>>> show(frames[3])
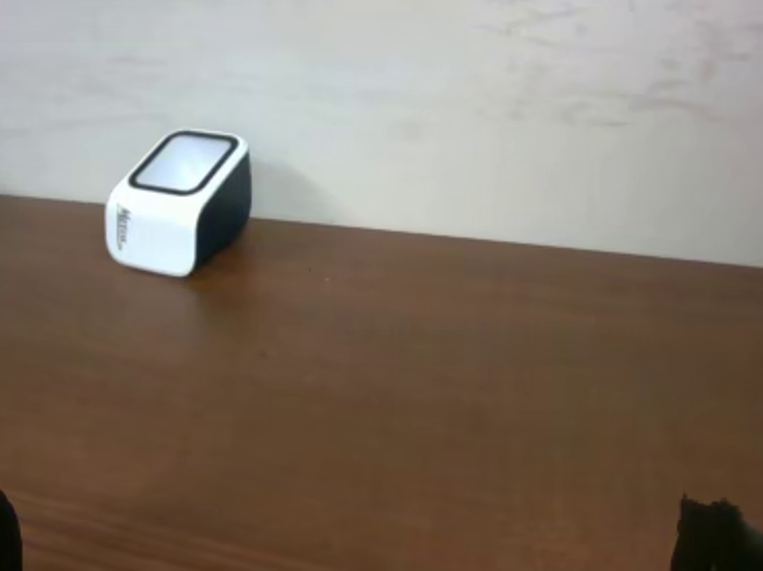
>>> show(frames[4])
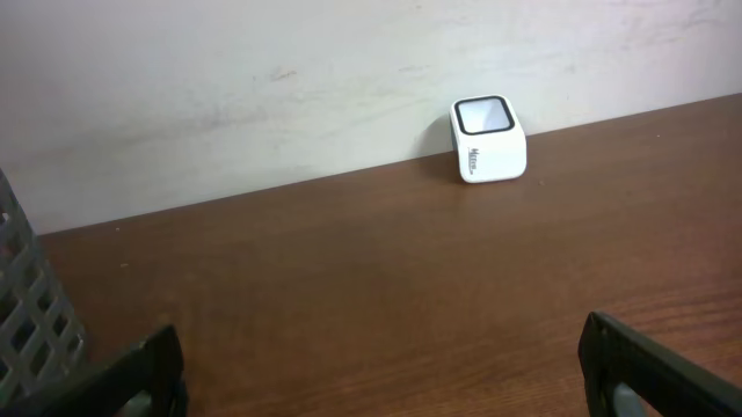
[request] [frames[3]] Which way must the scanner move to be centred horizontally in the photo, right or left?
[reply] right
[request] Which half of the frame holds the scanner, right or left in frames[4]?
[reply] right
